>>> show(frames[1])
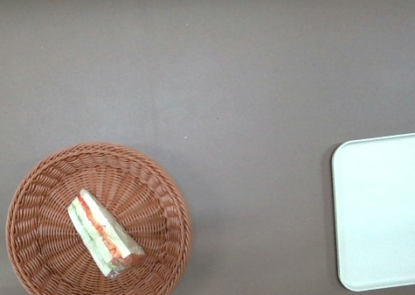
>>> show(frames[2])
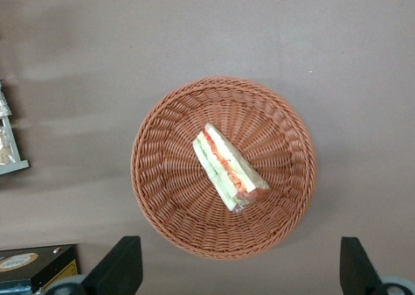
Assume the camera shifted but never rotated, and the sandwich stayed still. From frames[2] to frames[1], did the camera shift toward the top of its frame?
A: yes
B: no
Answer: A
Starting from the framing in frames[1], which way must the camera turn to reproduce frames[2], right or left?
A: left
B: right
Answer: A
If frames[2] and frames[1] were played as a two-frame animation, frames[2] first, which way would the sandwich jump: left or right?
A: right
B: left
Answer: B
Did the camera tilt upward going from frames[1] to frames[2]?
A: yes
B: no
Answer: B
